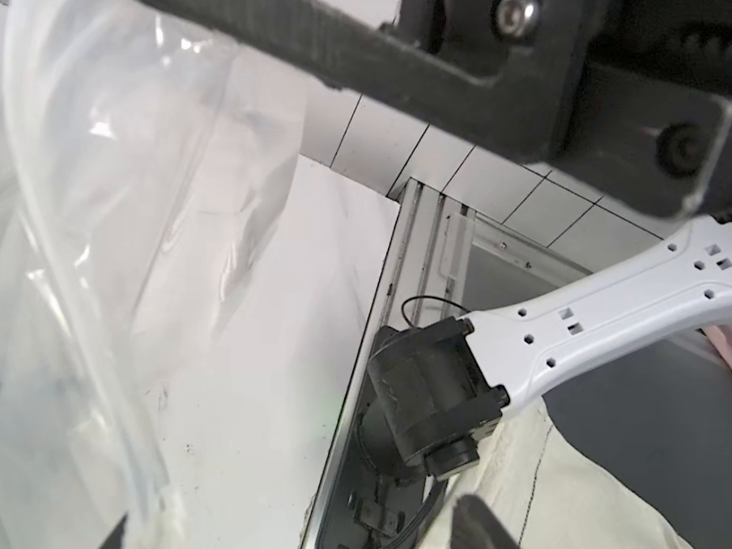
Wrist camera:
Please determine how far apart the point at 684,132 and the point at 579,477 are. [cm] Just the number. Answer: 50.3
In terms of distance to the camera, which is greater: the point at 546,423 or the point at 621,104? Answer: point at 546,423
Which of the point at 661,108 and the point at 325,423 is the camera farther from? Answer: point at 325,423
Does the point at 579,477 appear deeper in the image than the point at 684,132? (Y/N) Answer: Y.
